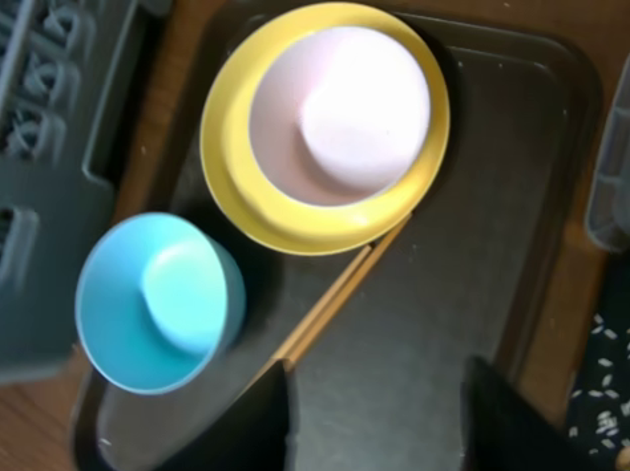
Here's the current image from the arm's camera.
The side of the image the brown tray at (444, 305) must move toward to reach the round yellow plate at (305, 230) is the left.
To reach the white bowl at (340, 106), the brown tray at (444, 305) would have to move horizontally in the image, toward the left.
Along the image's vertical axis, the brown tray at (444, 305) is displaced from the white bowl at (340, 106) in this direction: down.
